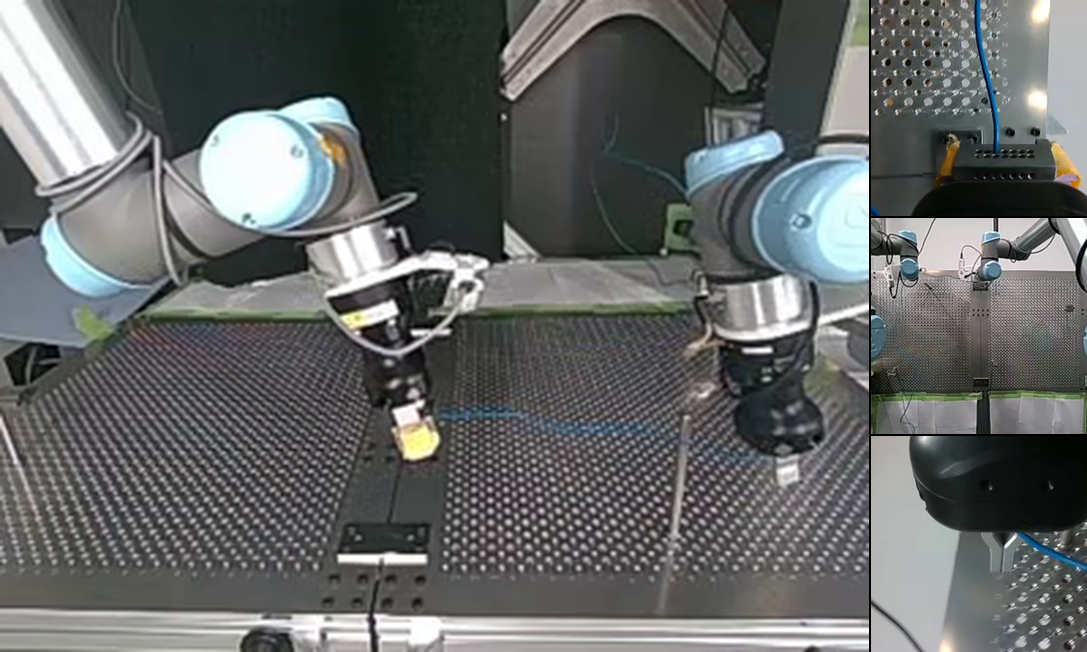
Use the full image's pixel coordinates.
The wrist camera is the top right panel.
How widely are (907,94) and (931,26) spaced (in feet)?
0.245

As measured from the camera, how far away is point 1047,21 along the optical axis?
0.971 ft

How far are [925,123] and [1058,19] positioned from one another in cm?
18.6

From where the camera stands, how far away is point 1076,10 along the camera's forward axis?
0.980 ft

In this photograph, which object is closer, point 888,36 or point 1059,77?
point 888,36

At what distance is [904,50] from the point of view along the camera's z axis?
0.289m

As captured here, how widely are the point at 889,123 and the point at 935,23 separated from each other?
115 millimetres

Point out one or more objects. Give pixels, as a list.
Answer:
- grey connector [1004, 159]

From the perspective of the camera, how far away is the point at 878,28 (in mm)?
285

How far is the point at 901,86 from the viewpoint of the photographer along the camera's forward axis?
11.49 inches

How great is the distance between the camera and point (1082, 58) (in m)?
0.305

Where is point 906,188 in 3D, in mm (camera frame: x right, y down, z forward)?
(-79, 88, 301)

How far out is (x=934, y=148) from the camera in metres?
0.299

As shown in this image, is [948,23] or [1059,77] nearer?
[948,23]

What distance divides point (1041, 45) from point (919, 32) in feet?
0.430

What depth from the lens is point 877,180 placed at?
0.298 m

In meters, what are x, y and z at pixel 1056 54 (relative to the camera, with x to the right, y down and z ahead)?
(0.088, -0.061, 0.304)
